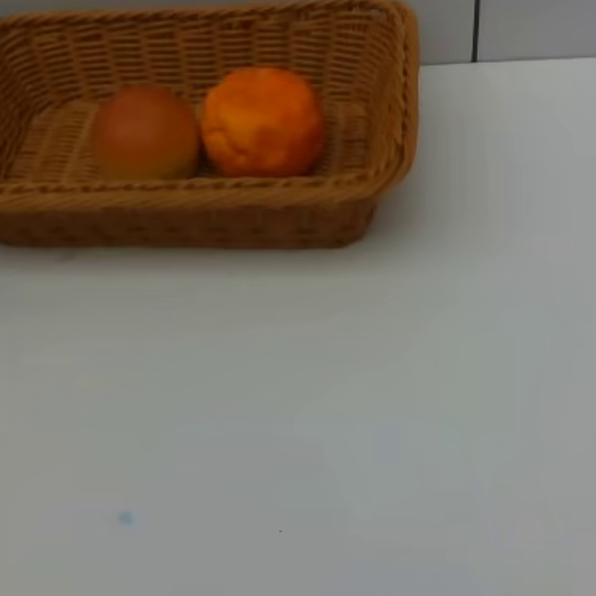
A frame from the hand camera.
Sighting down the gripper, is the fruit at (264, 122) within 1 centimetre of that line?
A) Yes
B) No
B)
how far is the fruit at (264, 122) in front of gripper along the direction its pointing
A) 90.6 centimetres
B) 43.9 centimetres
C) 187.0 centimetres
B)
